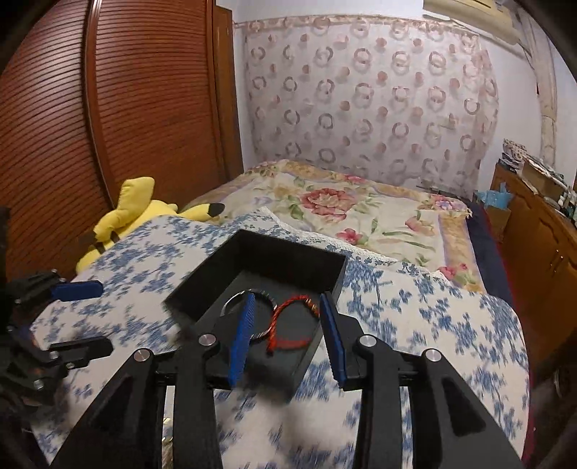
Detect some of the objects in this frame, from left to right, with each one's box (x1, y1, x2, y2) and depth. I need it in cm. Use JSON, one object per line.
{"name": "yellow plush toy", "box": [76, 177, 224, 274], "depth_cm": 53.9}
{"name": "black open box", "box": [165, 230, 347, 399], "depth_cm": 25.4}
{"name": "floral bed", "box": [193, 160, 485, 292], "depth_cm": 80.8}
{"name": "silver bangle bracelet", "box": [220, 289, 277, 341], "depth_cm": 24.3}
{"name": "red braided bracelet", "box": [267, 295, 319, 353], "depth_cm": 19.6}

